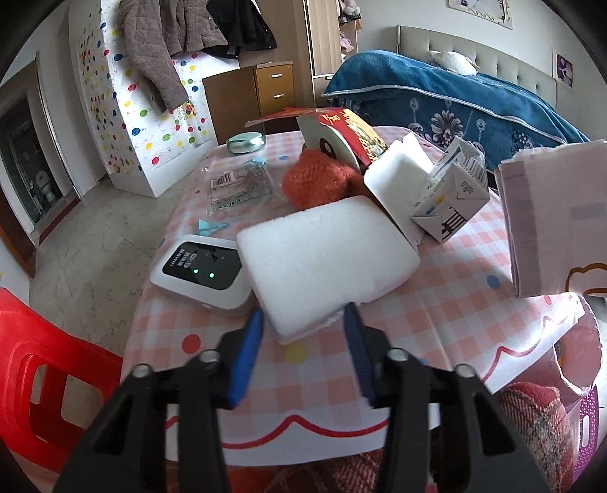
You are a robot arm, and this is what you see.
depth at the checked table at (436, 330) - 5.0 inches
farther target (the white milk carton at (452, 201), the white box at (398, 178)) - The white box
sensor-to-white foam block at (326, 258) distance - 5.0 inches
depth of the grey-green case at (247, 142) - 13.3 inches
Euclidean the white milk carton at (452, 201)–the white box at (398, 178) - 2.3 inches
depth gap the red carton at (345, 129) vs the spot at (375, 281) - 2.2 inches
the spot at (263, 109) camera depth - 45.6 inches
